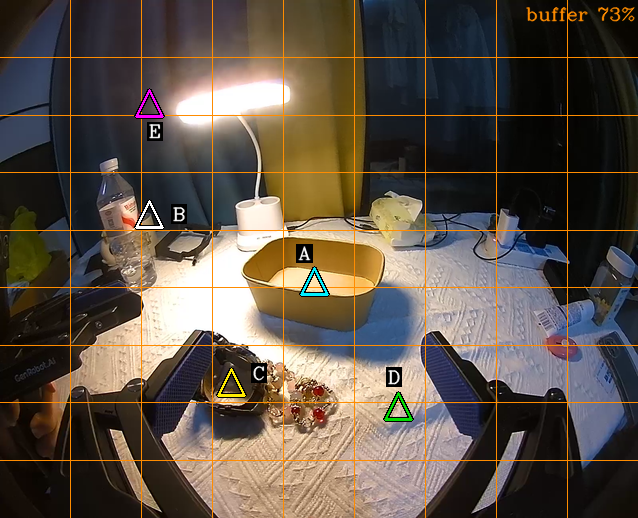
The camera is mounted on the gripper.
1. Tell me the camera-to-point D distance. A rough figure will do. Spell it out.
eighteen centimetres
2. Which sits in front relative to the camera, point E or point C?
point C
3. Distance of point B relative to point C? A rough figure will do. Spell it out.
forty-four centimetres
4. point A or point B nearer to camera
point A
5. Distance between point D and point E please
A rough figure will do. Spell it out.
sixty-nine centimetres
